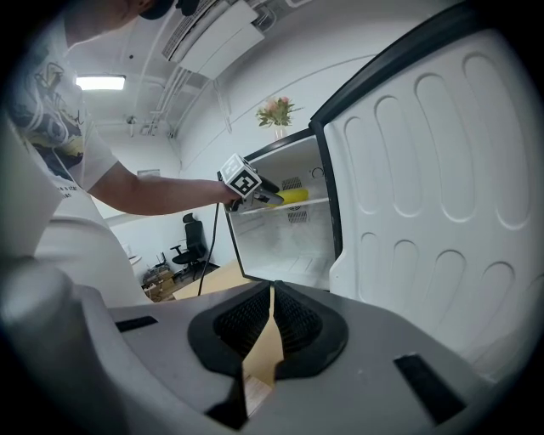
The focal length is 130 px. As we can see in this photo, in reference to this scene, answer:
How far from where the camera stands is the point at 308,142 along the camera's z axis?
0.926ft

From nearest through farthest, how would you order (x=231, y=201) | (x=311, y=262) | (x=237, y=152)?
(x=231, y=201) < (x=311, y=262) < (x=237, y=152)

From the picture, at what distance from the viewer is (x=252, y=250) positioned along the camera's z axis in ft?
1.802

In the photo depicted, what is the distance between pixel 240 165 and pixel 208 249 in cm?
246.7

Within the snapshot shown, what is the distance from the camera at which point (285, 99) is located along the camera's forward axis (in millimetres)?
420

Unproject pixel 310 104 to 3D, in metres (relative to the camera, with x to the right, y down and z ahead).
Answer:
(0.313, -0.948, 0.832)

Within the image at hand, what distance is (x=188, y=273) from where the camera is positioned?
2205 mm

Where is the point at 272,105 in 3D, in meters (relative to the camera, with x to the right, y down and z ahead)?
(-0.002, -0.463, 0.428)

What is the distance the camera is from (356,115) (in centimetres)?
13.2

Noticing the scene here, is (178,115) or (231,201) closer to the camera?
(231,201)

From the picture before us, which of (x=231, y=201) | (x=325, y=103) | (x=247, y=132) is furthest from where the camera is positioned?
(x=247, y=132)

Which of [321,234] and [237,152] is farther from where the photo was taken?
[237,152]

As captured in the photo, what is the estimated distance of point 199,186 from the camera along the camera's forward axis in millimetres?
289

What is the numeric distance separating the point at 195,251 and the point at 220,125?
2.178 meters

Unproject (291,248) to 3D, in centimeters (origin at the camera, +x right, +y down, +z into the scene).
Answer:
(9.1, 14.5, 59.7)

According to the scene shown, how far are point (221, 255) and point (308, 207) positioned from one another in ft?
6.499

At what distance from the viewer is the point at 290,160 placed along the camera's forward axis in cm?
40.5

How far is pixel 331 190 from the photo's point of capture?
22.5cm

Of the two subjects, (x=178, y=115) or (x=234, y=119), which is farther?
(x=178, y=115)

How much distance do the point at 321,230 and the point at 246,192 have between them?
1.145ft

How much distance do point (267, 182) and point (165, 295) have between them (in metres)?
2.445

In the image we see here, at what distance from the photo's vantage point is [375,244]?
16.2 cm

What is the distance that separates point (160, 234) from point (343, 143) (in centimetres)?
300.6
